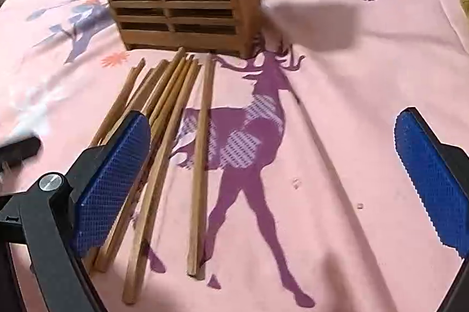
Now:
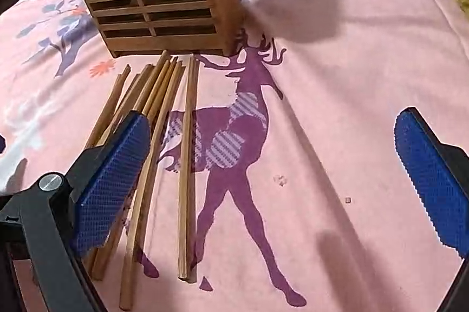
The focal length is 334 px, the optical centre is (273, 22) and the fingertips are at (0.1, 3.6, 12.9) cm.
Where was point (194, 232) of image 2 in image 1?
[205, 230]
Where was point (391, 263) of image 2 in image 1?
[400, 269]
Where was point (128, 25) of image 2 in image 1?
[146, 18]
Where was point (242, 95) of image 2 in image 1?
[259, 97]
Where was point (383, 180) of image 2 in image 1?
[395, 189]
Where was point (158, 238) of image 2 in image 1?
[168, 233]
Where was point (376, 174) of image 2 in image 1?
[389, 183]
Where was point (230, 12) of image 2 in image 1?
[251, 15]
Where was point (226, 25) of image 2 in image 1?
[247, 27]
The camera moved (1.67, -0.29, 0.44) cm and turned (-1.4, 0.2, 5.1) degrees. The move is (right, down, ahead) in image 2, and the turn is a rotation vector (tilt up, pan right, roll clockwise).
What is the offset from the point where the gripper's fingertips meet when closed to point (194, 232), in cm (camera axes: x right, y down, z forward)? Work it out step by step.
Match in image 1: (205, 230)
Lens distortion: too large to triangulate
Estimated depth ≈ 16.5 cm
Right of the camera ≈ -4.6 cm
Down from the camera ≈ 12.5 cm
Offset = (right, down, depth) − fingertips = (-4.6, 12.5, 16.5) − (0.1, 3.6, 12.9) = (-4.7, 8.9, 3.6) cm
If I closed now, would that point be between the fingertips? no
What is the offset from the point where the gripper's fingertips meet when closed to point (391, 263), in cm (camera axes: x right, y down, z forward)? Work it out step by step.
Match in image 1: (400, 269)
Lens distortion: too large to triangulate
Estimated depth ≈ 13.0 cm
Right of the camera ≈ 6.1 cm
Down from the camera ≈ 12.4 cm
Offset = (right, down, depth) − fingertips = (6.1, 12.4, 13.0) − (0.1, 3.6, 12.9) = (6.0, 8.8, 0.1) cm
If I closed now, would that point be between the fingertips? no
